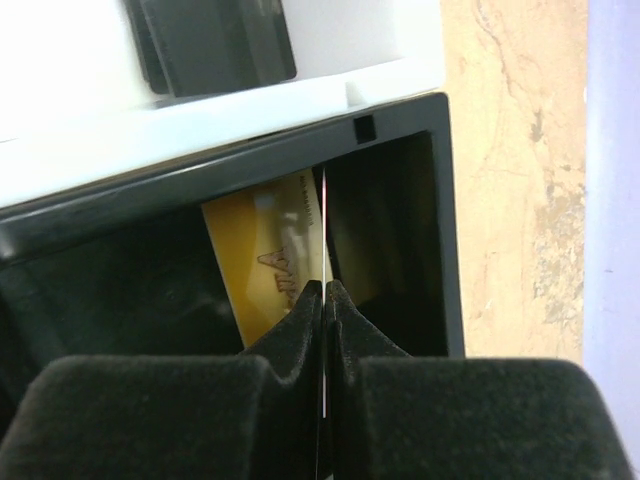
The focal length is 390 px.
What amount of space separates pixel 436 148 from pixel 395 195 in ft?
0.088

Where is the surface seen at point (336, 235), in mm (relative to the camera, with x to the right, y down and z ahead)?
(5, -5, 197)

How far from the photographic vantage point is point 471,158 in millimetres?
252

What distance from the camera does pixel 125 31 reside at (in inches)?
5.37

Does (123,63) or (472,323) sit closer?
(123,63)

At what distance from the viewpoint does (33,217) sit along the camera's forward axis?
2.83 inches

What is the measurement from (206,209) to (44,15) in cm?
8.1

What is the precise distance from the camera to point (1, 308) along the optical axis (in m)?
0.134

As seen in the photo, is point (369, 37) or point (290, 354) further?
point (369, 37)

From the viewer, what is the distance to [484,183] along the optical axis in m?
0.265

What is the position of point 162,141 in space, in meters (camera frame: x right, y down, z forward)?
(-0.035, -0.022, 0.083)

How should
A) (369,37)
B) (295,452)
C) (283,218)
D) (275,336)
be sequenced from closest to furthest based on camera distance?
(295,452), (275,336), (369,37), (283,218)

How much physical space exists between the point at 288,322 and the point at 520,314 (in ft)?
0.956

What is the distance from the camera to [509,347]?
0.332 metres

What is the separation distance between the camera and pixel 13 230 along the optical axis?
0.071 metres

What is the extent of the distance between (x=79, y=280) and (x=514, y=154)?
0.272 m

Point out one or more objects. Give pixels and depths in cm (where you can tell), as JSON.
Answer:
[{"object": "tray", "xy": [452, 220], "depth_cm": 13.6}, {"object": "gold card", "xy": [265, 265], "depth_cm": 18.5}, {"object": "thin card", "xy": [325, 230]}]

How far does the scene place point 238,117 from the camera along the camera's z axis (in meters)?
0.090
